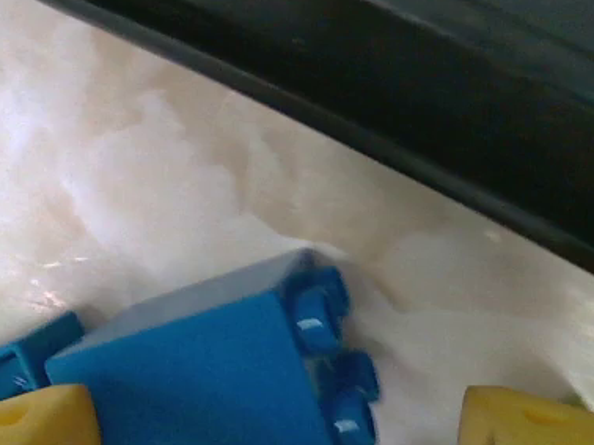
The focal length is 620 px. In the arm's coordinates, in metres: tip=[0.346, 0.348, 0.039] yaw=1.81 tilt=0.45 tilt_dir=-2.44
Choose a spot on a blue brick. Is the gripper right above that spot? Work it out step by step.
Blue brick: pixel (230, 393)
Going straight down, the gripper lands at: (277, 418)
Offset right in the image ≈ -0.006 m
Offset up in the image ≈ 0.007 m
Image right, in the arm's axes = (cos(yaw), sin(yaw)) = (cos(1.81), sin(1.81)) = (-0.237, 0.972)
Image up, in the arm's axes = (-sin(yaw), cos(yaw)) = (-0.972, -0.237)
Move = offset right × image right + offset up × image up = -0.006 × (-0.237, 0.972) + 0.007 × (-0.972, -0.237) = (-0.005, -0.007) m
Target = tip + move = (0.346, 0.348) + (-0.005, -0.007) = (0.341, 0.341) m
Distance to move = √((-0.005)² + (-0.007)²) = 0.009 m
Lined up (within 0.02 m)? 0.009 < 0.02, so yes
